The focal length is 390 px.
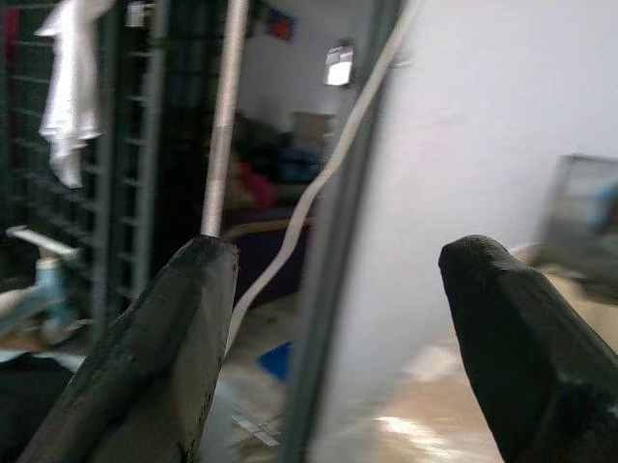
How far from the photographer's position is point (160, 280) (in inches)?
2.88

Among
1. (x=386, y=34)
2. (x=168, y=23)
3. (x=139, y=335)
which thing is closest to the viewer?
(x=139, y=335)

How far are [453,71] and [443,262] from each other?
65.0 cm

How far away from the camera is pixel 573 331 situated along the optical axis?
63 millimetres

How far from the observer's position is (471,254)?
8.9cm

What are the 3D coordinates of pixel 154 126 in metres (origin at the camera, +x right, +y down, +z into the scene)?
(-0.422, -0.271, 1.066)

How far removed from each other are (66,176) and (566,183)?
131.9 centimetres

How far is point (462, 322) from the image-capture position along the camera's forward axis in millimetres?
89

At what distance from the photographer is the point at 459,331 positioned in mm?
92

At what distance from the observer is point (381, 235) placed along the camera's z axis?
78.2 centimetres

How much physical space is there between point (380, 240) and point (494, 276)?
0.717 meters

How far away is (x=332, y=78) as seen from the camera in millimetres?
719

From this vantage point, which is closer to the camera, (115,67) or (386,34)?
(386,34)

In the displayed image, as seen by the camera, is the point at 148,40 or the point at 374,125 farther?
the point at 148,40

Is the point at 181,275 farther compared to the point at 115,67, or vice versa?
the point at 115,67

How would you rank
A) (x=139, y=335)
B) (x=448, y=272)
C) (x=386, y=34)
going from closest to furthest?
(x=139, y=335), (x=448, y=272), (x=386, y=34)

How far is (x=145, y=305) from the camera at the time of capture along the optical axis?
0.066 meters

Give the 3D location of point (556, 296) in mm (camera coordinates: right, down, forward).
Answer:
(44, 13, 70)

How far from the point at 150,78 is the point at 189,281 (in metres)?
1.114

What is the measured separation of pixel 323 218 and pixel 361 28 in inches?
13.89

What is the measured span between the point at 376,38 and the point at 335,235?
1.230 ft

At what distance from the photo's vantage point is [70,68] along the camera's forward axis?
962 millimetres

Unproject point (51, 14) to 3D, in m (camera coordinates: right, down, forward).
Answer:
(-0.709, -0.583, 1.082)
